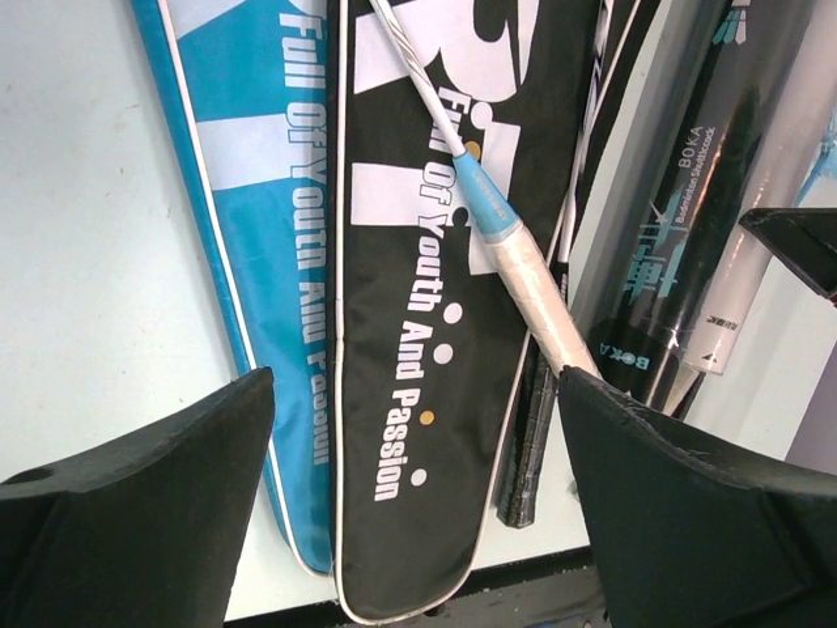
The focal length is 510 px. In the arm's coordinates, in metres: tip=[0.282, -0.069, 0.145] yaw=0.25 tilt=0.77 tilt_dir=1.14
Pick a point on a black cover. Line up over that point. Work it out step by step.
Black cover: pixel (406, 546)
Going straight down, the gripper lands at: (293, 292)
Error right in the picture ~ 0.051 m
Error up in the picture ~ -0.165 m
Picture right, in the arm's axes = (cos(yaw), sin(yaw)) = (cos(0.25), sin(0.25)) = (0.969, 0.247)
Picture up, in the arm's axes = (-sin(yaw), cos(yaw)) = (-0.247, 0.969)
Move = error right * picture right + error up * picture up = 0.051 * (0.969, 0.247) + (-0.165) * (-0.247, 0.969) = (0.090, -0.147) m
Goal = tip + move = (0.282, -0.069) + (0.090, -0.147) = (0.372, -0.216) m
Distance to move = sqrt(0.090**2 + (-0.147)**2) = 0.172 m
Already lined up (within 0.02 m)? 0.172 >= 0.02, so no
